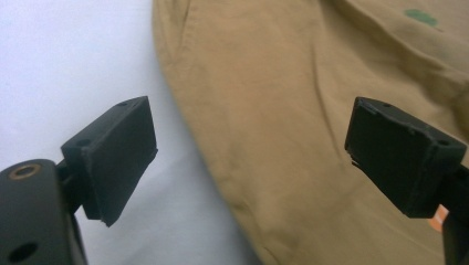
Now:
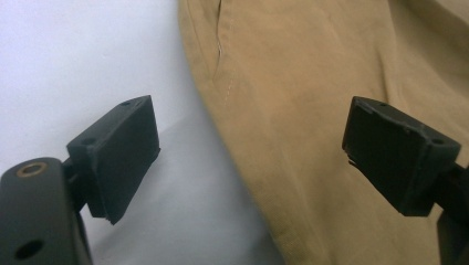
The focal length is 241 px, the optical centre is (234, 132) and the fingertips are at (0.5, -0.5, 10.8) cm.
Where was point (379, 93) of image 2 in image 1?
[312, 76]
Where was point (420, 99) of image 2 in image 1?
[346, 81]
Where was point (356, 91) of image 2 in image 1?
[294, 75]
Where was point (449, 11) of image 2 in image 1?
[363, 11]
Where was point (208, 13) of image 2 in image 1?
[176, 18]
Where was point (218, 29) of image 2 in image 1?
[184, 29]
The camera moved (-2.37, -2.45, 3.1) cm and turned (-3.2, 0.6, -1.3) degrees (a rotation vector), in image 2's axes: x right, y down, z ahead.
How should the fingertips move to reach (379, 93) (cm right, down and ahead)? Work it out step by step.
Match in image 1: (312, 76)
Lens distortion: small
Without the rotation = (312, 76) rotated by (3.2, -0.6, 1.3) degrees = (312, 64)
Parallax in x = 312 - 379 = -67 px
Pixels from centre = 312 - 234 = 78 px
Depth = (focal length * move right - pixels from centre * move ahead) / parallax = (241 * (-2.37) - 78 * 3.1) / (-67) = (-571.17 - 241.8) / (-67) = -812.97 / (-67) = 12.1 cm
Right of the camera = (x - centre x) * depth / focal length = (379 - 234) * 12.1 / 241 = 7.3 cm
Down from the camera = (y - centre y) * depth / focal length = (93 - 132) * 12.1 / 241 = -2.0 cm
From the fingertips = (right, down, depth) - fingertips = (7.3, -2.0, 12.1) - (0.5, -0.5, 10.8) = (6.8, -1.5, 1.3) cm
Between the fingers? no
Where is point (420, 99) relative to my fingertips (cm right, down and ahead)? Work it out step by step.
Match in image 1: (346, 81)
Lens distortion: small
Without the rotation = (346, 81) rotated by (3.2, -0.6, 1.3) degrees = (346, 70)
Parallax in x = 346 - 420 = -74 px
Pixels from centre = 346 - 234 = 112 px
Depth = (focal length * move right - pixels from centre * move ahead) / parallax = (241 * (-2.37) - 112 * 3.1) / (-74) = (-571.17 - 347.2) / (-74) = -918.37 / (-74) = 12.4 cm
Right of the camera = (x - centre x) * depth / focal length = (420 - 234) * 12.4 / 241 = 9.6 cm
Down from the camera = (y - centre y) * depth / focal length = (99 - 132) * 12.4 / 241 = -1.7 cm
From the fingertips = (right, down, depth) - fingertips = (9.6, -1.7, 12.4) - (0.5, -0.5, 10.8) = (9.1, -1.2, 1.6) cm
Between the fingers? no
